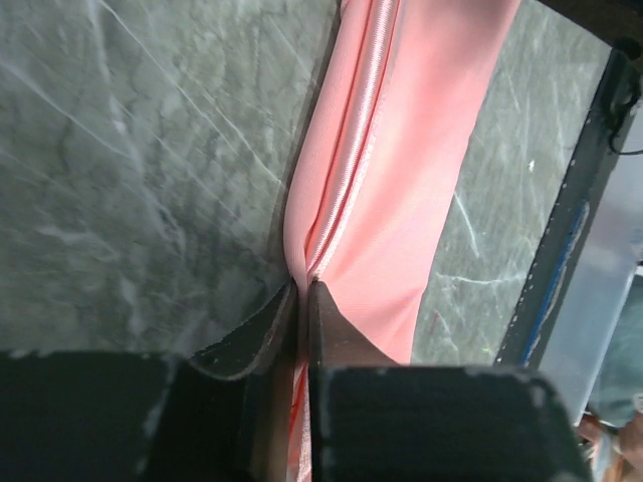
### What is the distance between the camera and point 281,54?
It's roughly 12.5 centimetres from the lens.

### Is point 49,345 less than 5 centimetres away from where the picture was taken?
no

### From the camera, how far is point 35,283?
It's about 9.6 centimetres away.

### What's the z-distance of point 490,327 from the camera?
I'd estimate 30.7 centimetres.

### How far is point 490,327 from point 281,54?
The distance is about 26.5 centimetres.

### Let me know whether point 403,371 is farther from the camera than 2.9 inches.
no

